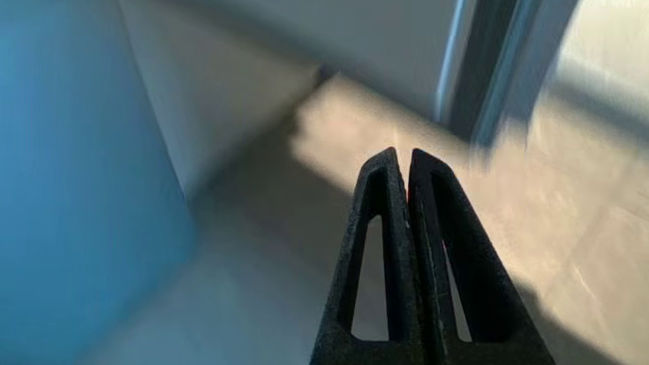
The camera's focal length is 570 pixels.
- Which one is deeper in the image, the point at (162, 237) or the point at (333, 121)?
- The point at (333, 121) is further away.
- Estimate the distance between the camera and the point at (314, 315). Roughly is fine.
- It's roughly 124 cm from the lens.
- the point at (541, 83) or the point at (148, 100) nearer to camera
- The point at (541, 83) is closest.
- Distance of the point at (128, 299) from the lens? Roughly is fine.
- It's roughly 118 cm from the lens.
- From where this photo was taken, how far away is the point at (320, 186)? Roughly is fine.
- The point at (320, 186) sits about 143 cm away.
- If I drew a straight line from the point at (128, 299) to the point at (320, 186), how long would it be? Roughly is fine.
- ~51 cm
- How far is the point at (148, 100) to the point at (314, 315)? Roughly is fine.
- About 58 cm, straight-line.
